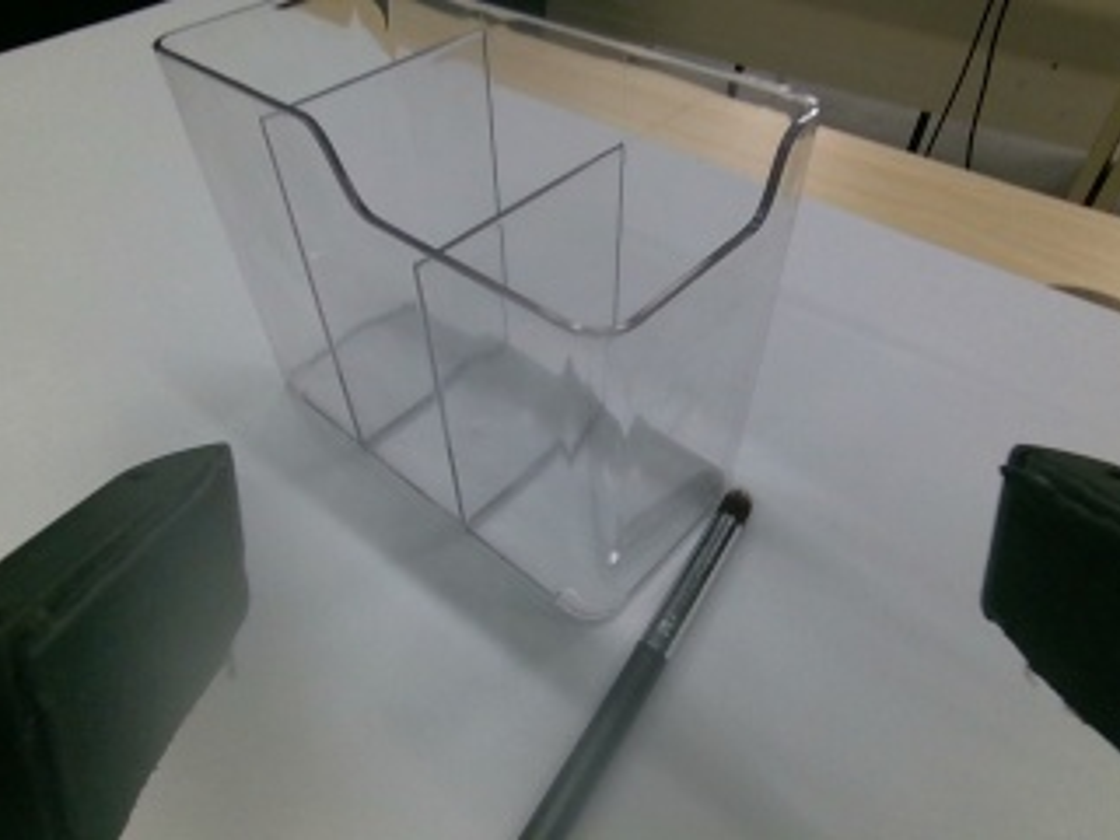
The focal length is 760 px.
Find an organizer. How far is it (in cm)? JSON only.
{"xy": [509, 239], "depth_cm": 16.1}
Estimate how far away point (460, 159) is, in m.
0.187
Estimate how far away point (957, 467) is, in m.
0.200
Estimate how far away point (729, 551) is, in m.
0.184
